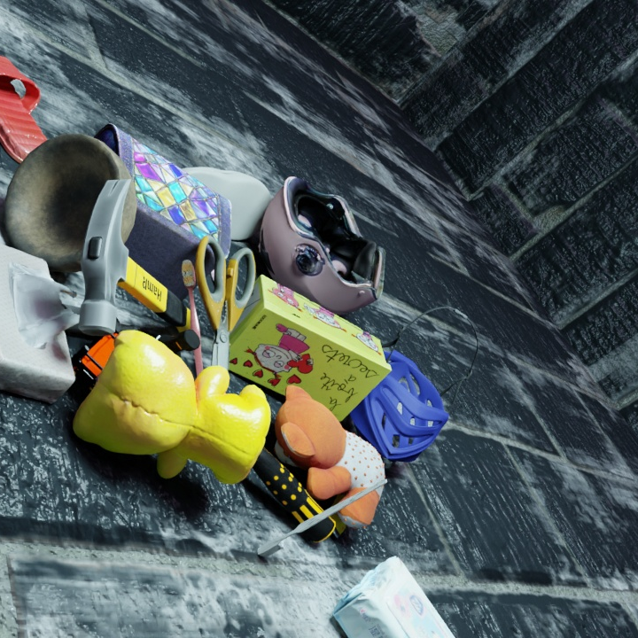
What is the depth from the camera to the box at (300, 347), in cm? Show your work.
Edges: (239, 319), (372, 389)
Physical size across the line of sight ≈ 21.0 cm
Size in the image = sqrt((372 - 239)^2 + (389 - 319)^2) = 150 px
Focal length ≈ 810 px
Depth = focal length * physical size / size in the image = 810 * 21.0 / 150 = 113.4 cm
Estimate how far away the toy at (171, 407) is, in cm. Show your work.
Edges: (98, 377), (260, 453)
Physical size across the line of sight ≈ 18.2 cm
Size in the image = sqrt((260 - 98)^2 + (453 - 377)^2) = 179 px
Depth = focal length * physical size / size in the image = 810 * 18.2 / 179 = 82.4 cm
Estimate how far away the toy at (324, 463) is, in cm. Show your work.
Edges: (276, 415), (379, 501)
Physical size across the line of sight ≈ 17.3 cm
Size in the image = sqrt((379 - 276)^2 + (501 - 415)^2) = 134 px
Depth = focal length * physical size / size in the image = 810 * 17.3 / 134 = 104.6 cm
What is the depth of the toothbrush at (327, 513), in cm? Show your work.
Edges: (257, 554), (387, 481)
Physical size across the line of sight ≈ 15.7 cm
Size in the image = sqrt((387 - 257)^2 + (554 - 481)^2) = 149 px
Depth = focal length * physical size / size in the image = 810 * 15.7 / 149 = 85.3 cm
